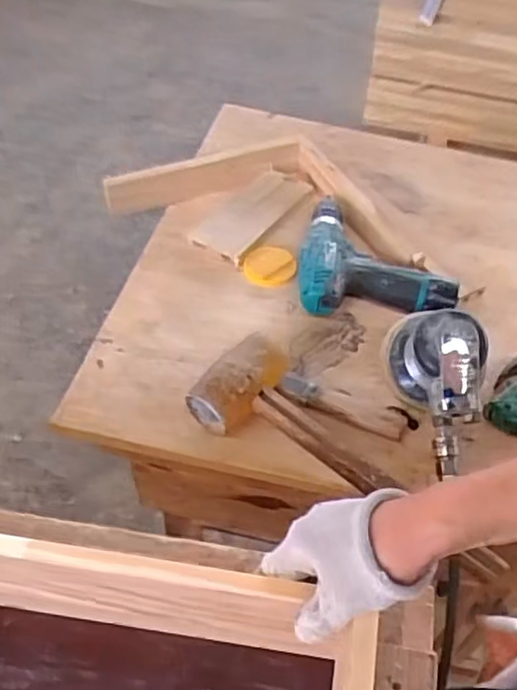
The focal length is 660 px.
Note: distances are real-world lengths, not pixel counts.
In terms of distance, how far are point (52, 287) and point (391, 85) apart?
3.286 feet

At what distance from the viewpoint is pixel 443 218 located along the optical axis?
3.123 ft

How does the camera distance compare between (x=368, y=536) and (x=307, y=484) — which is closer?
(x=368, y=536)

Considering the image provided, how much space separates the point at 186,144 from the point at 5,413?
48.68 inches

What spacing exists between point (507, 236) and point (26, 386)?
1.158 m

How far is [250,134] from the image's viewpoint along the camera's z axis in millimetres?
1078

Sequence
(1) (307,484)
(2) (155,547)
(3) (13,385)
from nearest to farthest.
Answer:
(2) (155,547)
(1) (307,484)
(3) (13,385)

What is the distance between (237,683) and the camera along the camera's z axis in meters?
0.463

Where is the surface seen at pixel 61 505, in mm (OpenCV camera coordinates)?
(-421, 348, 1418)

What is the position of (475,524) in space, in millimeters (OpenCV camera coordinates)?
(124, 102, 359)

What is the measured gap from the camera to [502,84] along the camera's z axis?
63.78 inches

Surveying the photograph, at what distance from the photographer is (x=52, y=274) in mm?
1851

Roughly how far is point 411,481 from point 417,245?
37.6 centimetres

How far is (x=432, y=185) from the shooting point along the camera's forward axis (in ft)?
3.263

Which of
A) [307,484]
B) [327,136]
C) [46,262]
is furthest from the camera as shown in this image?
[46,262]

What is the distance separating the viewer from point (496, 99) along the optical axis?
1647 millimetres

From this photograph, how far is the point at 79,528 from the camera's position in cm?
54.6

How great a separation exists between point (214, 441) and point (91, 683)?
0.870 ft

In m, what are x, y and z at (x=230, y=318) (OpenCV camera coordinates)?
(-0.031, -0.028, 0.768)

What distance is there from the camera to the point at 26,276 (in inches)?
71.74

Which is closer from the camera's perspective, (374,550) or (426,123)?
(374,550)

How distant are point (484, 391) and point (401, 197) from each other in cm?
36.6

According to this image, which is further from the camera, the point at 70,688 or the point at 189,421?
the point at 189,421
